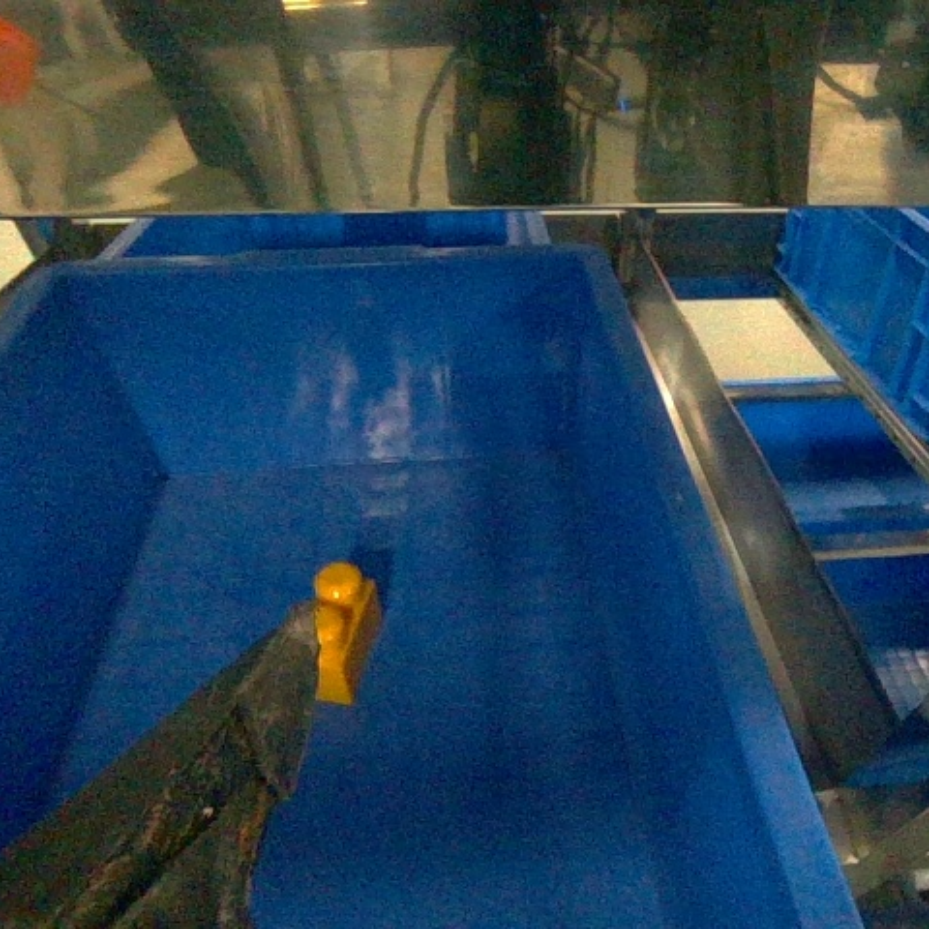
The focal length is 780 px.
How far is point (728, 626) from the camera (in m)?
0.290
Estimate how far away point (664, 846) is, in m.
0.371
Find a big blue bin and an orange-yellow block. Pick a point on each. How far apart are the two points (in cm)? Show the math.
Big blue bin: at (169, 436), depth ≈ 56.2 cm
Orange-yellow block: at (345, 614), depth ≈ 43.9 cm
Offset in the image plane ≈ 19.4 cm
Depth offset = 56.2 - 43.9 = 12.3 cm
Total distance = √(offset in the image plane² + depth offset²) = √(19.4² + 12.3²) = 23.0 cm
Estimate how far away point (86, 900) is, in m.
0.060
